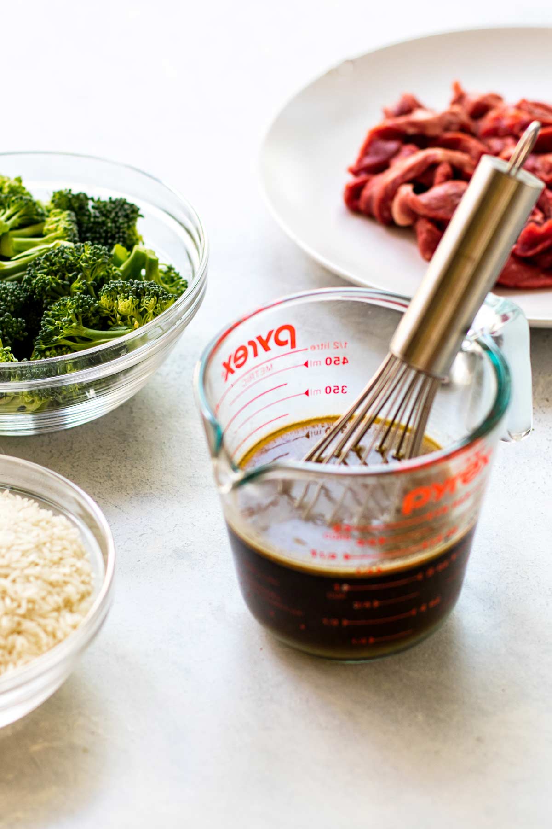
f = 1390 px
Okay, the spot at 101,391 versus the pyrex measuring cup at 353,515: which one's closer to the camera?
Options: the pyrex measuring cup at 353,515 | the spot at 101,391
the pyrex measuring cup at 353,515

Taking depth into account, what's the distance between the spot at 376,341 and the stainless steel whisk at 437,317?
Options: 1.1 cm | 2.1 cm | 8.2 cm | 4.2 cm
8.2 cm

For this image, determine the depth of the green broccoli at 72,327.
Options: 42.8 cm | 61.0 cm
61.0 cm

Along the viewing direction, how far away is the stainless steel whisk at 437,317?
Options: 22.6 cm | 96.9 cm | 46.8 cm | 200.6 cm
46.8 cm

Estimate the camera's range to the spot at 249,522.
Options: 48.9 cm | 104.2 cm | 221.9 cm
48.9 cm

